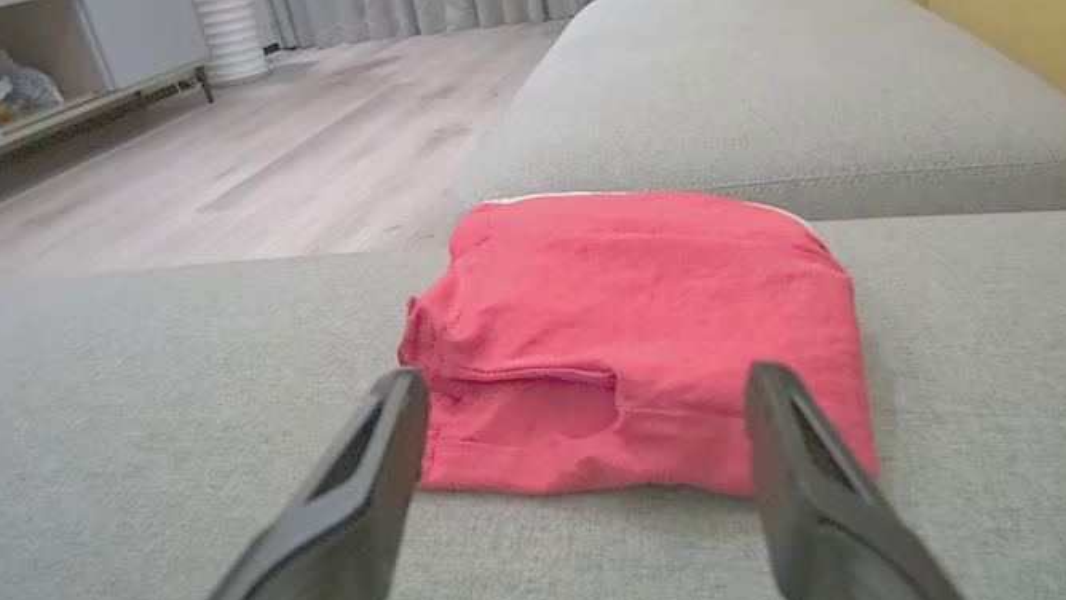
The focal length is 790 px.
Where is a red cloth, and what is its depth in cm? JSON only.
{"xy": [607, 310], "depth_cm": 27.1}
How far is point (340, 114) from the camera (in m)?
2.505
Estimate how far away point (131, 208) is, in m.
1.934
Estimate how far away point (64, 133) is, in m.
2.878
